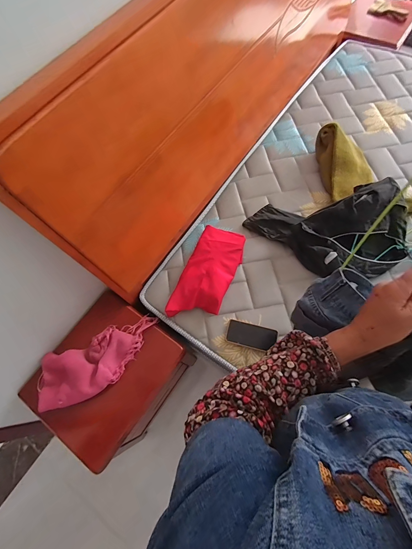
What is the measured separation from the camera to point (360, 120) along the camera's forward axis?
1.185 meters

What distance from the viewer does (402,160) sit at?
106.5 cm

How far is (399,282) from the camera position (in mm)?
317

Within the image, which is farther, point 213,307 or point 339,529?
point 213,307

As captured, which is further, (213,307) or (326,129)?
(326,129)

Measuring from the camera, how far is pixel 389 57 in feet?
4.303

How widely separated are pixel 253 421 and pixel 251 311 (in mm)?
600

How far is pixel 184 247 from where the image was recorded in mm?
1006

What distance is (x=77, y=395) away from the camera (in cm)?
79.6

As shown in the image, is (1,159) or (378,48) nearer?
(1,159)

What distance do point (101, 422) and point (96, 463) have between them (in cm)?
10.8

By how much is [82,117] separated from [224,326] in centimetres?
67.1

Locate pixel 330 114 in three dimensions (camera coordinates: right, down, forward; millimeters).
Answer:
(568, -732, 1212)

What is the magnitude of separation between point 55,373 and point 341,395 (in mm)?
855

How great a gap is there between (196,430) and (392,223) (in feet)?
3.068

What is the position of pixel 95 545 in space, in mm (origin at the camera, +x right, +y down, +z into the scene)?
(-493, 1210, 1184)

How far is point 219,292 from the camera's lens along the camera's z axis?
87.6 cm

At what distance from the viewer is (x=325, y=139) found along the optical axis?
104.8cm

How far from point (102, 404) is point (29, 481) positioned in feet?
2.455

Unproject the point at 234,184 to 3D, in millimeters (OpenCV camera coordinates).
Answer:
(116, -372, 1097)

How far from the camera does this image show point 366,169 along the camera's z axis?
98.4cm

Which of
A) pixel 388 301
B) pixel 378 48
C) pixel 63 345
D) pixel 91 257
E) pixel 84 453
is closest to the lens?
pixel 388 301

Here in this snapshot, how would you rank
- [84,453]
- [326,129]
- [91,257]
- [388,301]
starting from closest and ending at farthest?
[388,301]
[91,257]
[84,453]
[326,129]
